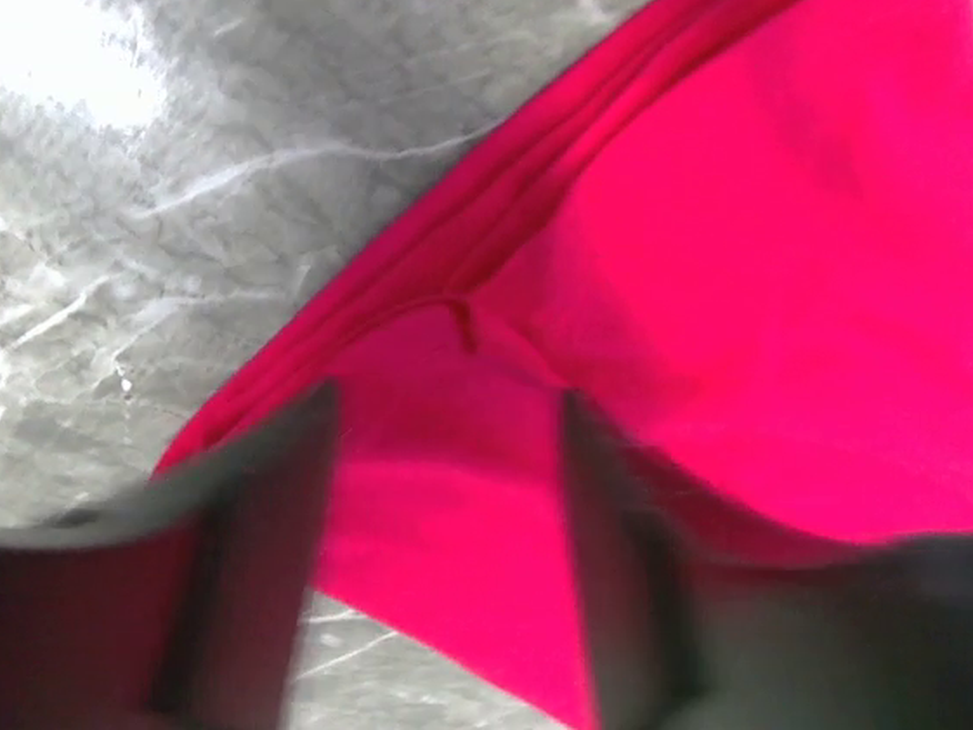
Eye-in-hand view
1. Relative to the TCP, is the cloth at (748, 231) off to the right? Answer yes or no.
yes
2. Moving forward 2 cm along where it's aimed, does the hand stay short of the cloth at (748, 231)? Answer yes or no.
yes
